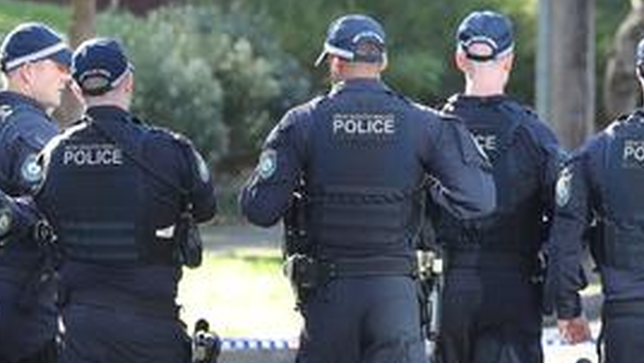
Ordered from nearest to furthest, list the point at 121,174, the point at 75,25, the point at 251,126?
the point at 121,174 → the point at 75,25 → the point at 251,126

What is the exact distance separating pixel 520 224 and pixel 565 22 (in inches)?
819

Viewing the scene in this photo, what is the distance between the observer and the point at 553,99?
129 feet

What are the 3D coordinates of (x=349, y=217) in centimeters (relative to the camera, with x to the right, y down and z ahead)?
(8, 11, 1741)

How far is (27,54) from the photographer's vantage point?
18334mm

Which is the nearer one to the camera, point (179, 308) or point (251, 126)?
point (179, 308)

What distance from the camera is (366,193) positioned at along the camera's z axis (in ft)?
57.0

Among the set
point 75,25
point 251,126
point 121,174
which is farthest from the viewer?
point 251,126

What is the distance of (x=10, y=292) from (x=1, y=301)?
0.04 metres

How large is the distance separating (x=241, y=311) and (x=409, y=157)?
1754cm

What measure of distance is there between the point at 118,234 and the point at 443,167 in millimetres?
1060

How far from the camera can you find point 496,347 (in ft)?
59.4

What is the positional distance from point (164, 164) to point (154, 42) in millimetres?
29608

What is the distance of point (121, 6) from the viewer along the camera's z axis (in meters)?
68.7

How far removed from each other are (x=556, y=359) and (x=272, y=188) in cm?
1460

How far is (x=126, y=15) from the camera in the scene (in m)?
53.0

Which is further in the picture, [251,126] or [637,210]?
[251,126]

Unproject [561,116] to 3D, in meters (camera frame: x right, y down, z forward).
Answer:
(1.58, -0.43, 39.21)

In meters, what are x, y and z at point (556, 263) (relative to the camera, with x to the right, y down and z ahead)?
(0.70, 0.24, 17.55)

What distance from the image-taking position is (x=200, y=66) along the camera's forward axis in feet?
150

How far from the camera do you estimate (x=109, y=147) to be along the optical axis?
17.0 m

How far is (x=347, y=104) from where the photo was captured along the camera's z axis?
1744 centimetres

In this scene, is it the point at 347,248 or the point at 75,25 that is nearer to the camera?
the point at 347,248
